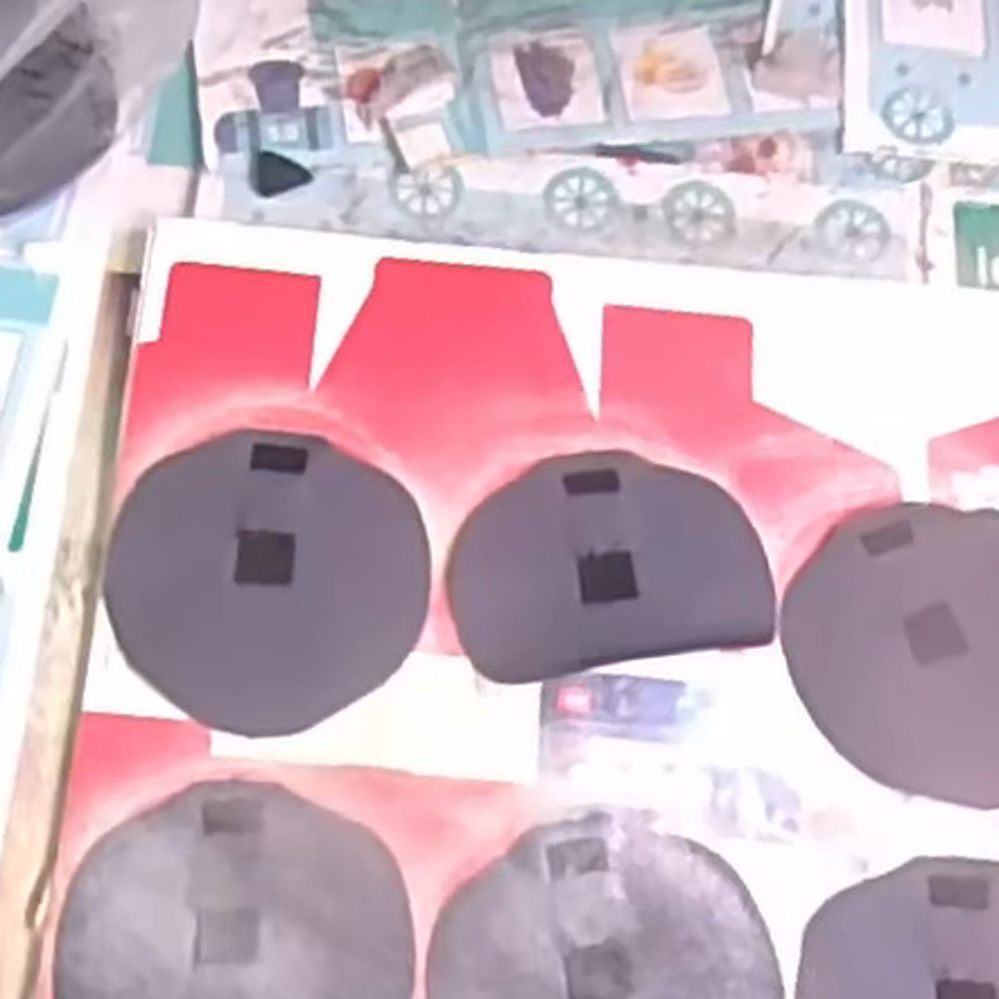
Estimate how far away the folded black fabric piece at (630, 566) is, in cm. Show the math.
Edges: (445, 574), (772, 576)
Real size ≈ 15.6 cm
Size in the image = sqrt((772 - 445)^2 + (576 - 574)^2) = 327 px
Focal length ≈ 1530 px
Distance = focal length * real size / size in the image = 1530 * 15.6 / 327 = 73.0 cm
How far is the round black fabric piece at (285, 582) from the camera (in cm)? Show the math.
Edges: (101, 582), (431, 582)
Real size ≈ 15.5 cm
Size in the image = 431 - 101 = 330 px
Distance = focal length * real size / size in the image = 1530 * 15.5 / 330 = 71.9 cm
